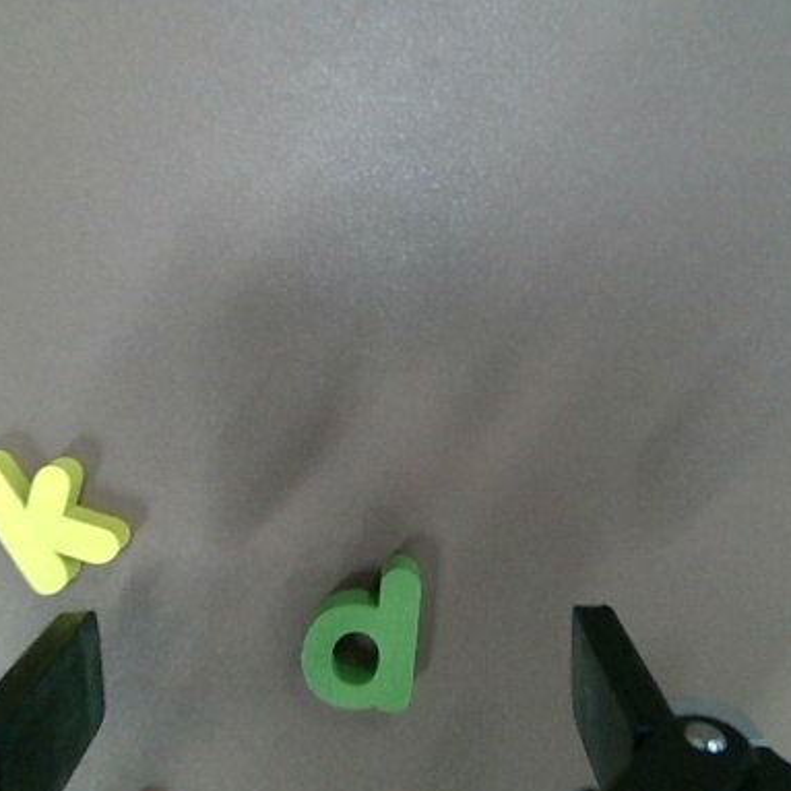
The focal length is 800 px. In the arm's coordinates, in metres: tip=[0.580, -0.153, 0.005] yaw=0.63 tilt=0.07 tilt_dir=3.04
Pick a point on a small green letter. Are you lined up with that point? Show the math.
Small green letter: pixel (378, 678)
Going straight down, the gripper lands at: (339, 611)
Error right in the picture ≈ 0.008 m
Error up in the picture ≈ -0.014 m
Picture right, in the arm's axes = (cos(yaw), sin(yaw)) = (cos(0.63), sin(0.63)) = (0.808, 0.589)
Picture up, in the arm's axes = (-sin(yaw), cos(yaw)) = (-0.589, 0.808)
Move = error right · picture right + error up · picture up = 0.008 · (0.808, 0.589) + (-0.014) · (-0.589, 0.808) = (0.015, -0.007) m
Goal = tip + move = (0.580, -0.153) + (0.015, -0.007) = (0.595, -0.160) m
Distance to move = √(0.015² + (-0.007)²) = 0.017 m
Lined up (within 0.02 m)? 0.017 < 0.02, so yes
